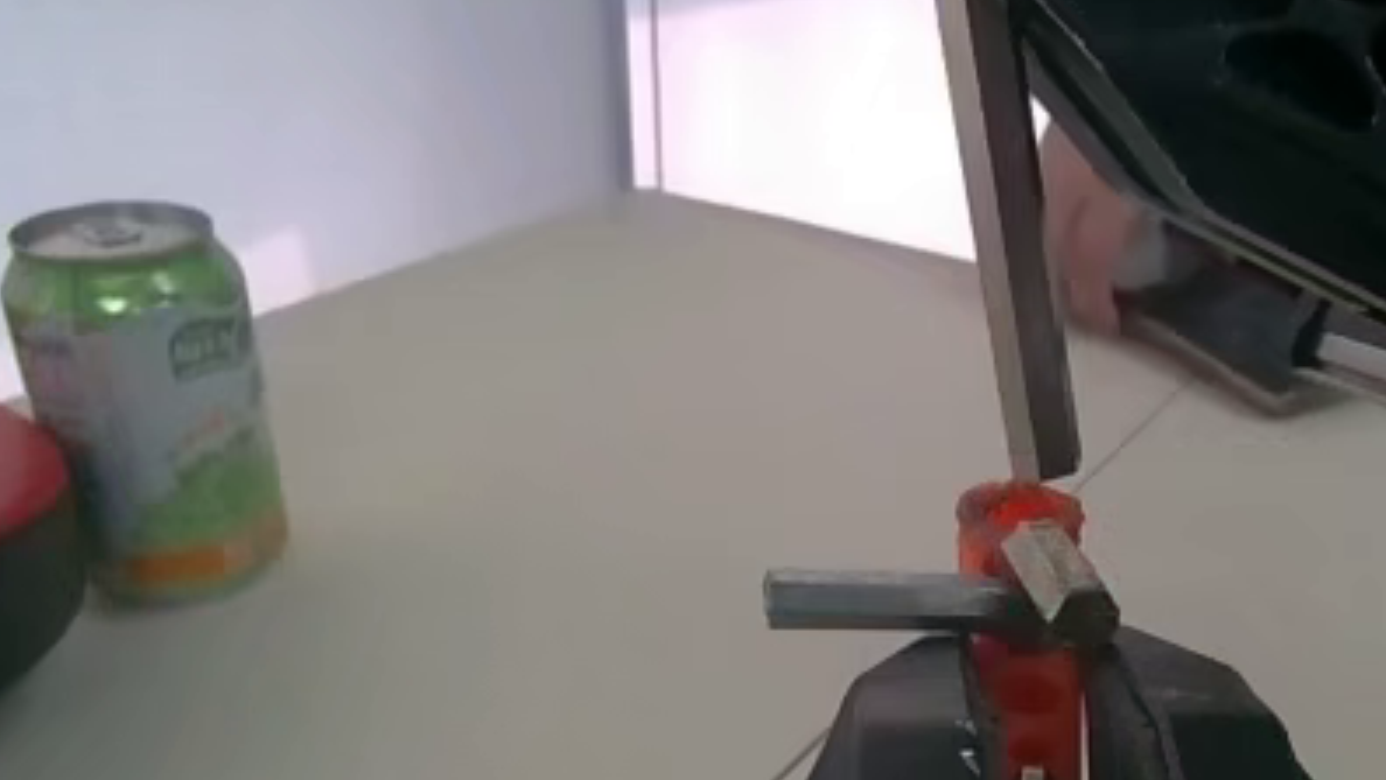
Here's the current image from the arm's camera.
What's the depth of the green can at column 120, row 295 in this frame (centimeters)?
Approx. 39.8 cm

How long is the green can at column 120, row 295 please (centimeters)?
Approx. 12.5 cm

